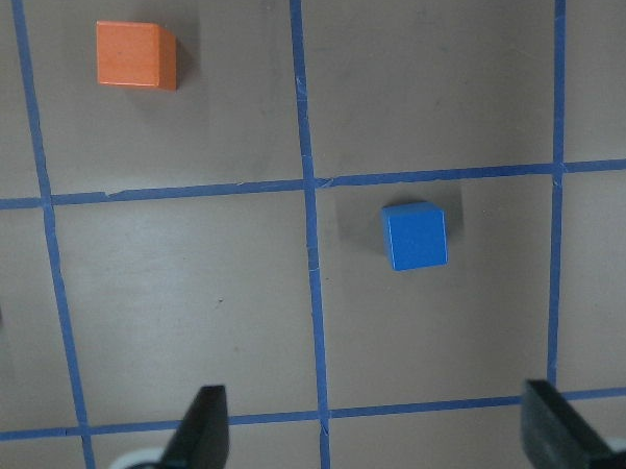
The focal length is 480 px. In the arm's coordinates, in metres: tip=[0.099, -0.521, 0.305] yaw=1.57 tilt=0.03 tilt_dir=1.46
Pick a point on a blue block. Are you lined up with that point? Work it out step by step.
Blue block: pixel (415, 233)
Where the gripper would land: (339, 243)
Error right in the image ≈ 0.063 m
Error up in the image ≈ 0.014 m
Image right, in the arm's axes = (cos(yaw), sin(yaw)) = (cos(1.57), sin(1.57)) = (0.001, 1.000)
Image up, in the arm's axes = (-sin(yaw), cos(yaw)) = (-1.000, 0.001)
Move = error right * image right + error up * image up = 0.063 * (0.001, 1.000) + 0.014 * (-1.000, 0.001) = (-0.014, 0.063) m
New position = tip + move = (0.099, -0.521) + (-0.014, 0.063) = (0.085, -0.458) m
Distance to move = sqrt((-0.014)^2 + 0.063^2) = 0.065 m
Lined up (within 0.02 m)? 0.065 >= 0.02, so no
